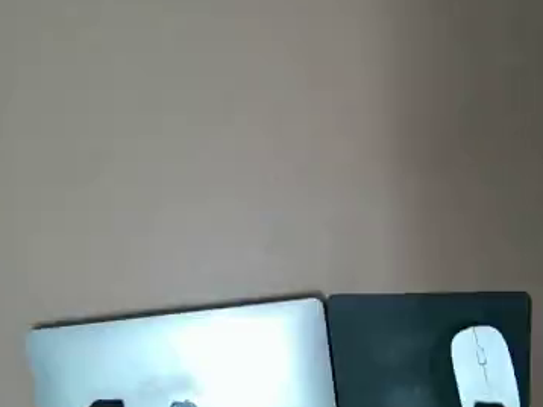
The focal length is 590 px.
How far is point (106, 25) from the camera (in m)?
0.566
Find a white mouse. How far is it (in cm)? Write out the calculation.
Position in the image: (478, 348)
Opposite edges: (456, 383), (512, 371)
Apparent size = sqrt((512 - 456)**2 + (383 - 371)**2) = 57 px
True size ~ 5.7 cm
Depth = focal length * true size / apparent size = 590 * 5.7 / 57 = 59.0 cm
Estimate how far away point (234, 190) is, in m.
0.584
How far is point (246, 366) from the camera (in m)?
0.596
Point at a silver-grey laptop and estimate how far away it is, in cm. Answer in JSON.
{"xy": [226, 392], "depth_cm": 59.9}
